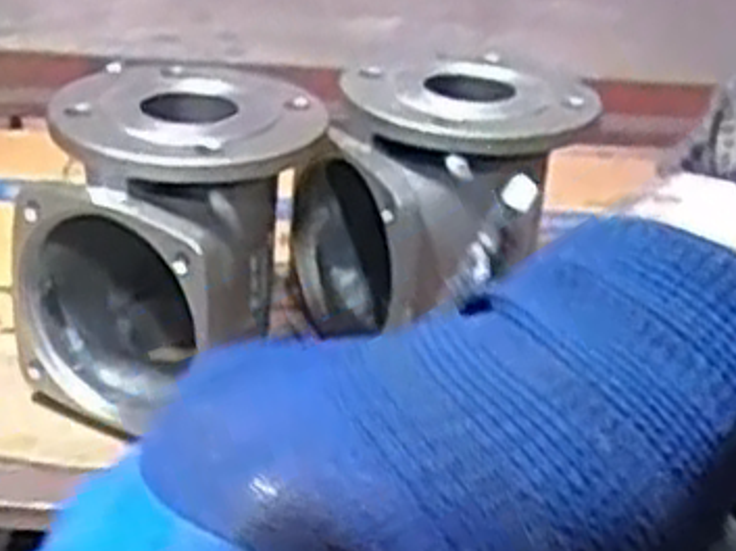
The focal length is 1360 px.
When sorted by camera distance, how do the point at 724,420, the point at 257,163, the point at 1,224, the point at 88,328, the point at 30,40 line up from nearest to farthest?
the point at 724,420, the point at 257,163, the point at 88,328, the point at 1,224, the point at 30,40

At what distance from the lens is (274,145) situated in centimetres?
86.3

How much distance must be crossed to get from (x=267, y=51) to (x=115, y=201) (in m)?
1.48

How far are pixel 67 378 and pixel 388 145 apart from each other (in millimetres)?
265

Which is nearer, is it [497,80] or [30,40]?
[497,80]

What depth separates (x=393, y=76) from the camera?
948 mm

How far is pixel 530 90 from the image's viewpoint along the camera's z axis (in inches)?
37.52

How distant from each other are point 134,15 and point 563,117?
5.114 feet

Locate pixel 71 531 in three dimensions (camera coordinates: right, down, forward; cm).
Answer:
(-4.9, 4.2, 22.4)

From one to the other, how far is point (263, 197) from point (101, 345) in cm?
15.6

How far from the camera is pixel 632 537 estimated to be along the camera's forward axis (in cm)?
21.2

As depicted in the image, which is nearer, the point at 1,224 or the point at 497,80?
the point at 497,80

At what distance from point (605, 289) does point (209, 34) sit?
84.85 inches

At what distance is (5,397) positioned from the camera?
2.994ft

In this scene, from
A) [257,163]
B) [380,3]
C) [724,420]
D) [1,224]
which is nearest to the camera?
[724,420]

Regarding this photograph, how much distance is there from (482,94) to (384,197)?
130mm

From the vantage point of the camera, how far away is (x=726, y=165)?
299 mm

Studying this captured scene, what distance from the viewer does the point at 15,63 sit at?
1.57 m

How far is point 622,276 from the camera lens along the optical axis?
0.24 metres

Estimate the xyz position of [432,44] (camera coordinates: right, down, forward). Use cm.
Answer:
(11.4, -40.7, 239.8)

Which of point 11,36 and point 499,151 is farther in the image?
point 11,36

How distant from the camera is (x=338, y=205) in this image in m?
1.03

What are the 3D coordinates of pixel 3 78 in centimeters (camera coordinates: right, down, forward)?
(-42.8, -23.1, 156.2)
